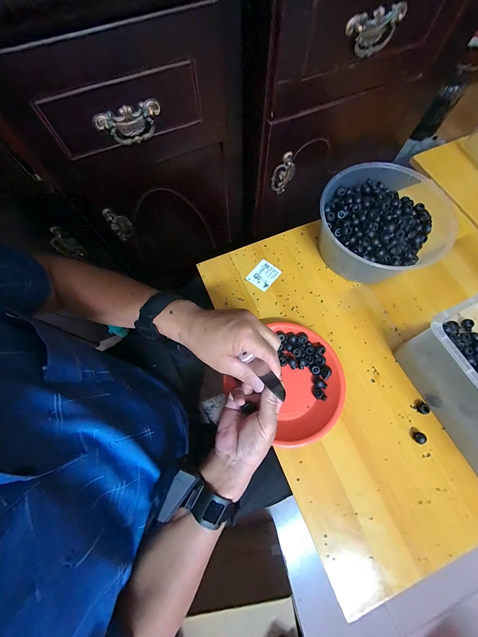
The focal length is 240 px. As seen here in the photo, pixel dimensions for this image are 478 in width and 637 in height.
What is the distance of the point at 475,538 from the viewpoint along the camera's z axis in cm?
34.5

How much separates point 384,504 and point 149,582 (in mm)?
333

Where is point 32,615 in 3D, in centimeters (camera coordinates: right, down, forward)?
(-13.2, 19.0, 15.4)

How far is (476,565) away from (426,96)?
4.187 feet

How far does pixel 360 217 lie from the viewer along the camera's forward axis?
0.437 m

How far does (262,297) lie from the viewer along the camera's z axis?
18.89 inches

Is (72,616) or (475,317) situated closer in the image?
(72,616)

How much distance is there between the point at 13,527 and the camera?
15.8cm

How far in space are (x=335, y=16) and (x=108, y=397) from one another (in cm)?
53.9

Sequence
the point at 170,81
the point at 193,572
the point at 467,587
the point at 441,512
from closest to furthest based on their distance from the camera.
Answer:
the point at 193,572 < the point at 170,81 < the point at 441,512 < the point at 467,587

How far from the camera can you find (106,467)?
0.256m

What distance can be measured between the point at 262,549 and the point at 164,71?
95.2 cm

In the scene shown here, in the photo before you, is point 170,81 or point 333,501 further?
point 333,501

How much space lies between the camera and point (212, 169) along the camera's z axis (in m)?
0.472

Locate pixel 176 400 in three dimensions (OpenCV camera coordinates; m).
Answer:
(-0.119, 0.157, 0.458)

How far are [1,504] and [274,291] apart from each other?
43.3 cm

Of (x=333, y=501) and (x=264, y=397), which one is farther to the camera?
(x=333, y=501)

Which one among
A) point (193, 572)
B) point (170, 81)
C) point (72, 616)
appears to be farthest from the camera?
point (170, 81)

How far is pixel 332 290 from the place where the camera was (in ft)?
1.570

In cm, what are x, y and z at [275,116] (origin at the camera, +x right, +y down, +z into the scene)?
(5.8, -32.1, 38.2)

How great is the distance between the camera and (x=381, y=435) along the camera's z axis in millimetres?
393

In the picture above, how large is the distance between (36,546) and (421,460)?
0.483 meters

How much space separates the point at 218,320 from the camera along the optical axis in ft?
0.976
